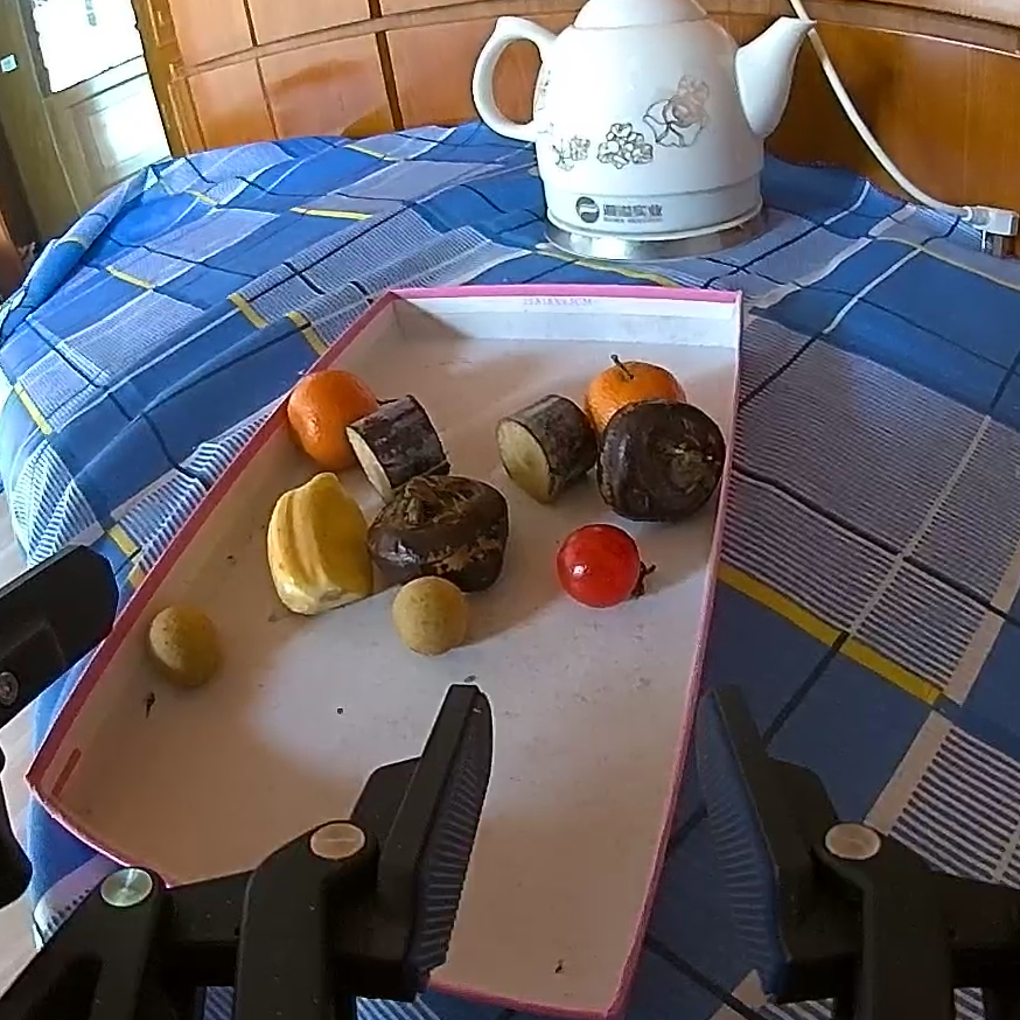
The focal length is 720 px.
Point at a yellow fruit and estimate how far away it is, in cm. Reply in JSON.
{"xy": [319, 532], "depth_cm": 23.3}
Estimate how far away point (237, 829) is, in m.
0.180
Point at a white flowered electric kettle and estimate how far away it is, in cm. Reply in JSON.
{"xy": [650, 116], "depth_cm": 36.7}
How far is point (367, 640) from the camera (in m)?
0.229
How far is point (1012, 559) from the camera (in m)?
0.235
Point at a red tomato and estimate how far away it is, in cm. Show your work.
Location: (598, 564)
Endpoints: (563, 589), (635, 544)
Span in the image = √((635 − 563)² + (589 − 544)²) = 85 px
Real span ≈ 2.6 cm
Distance from the camera = focal length × real span ÷ span in the image = 720 × 2.6 ÷ 85 = 22.0 cm
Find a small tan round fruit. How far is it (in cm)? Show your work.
Location: (430, 612)
Endpoints: (430, 577), (430, 655)
Span in the image = 655 − 577 = 78 px
Real span ≈ 2.4 cm
Distance from the camera = focal length × real span ÷ span in the image = 720 × 2.4 ÷ 78 = 22.2 cm
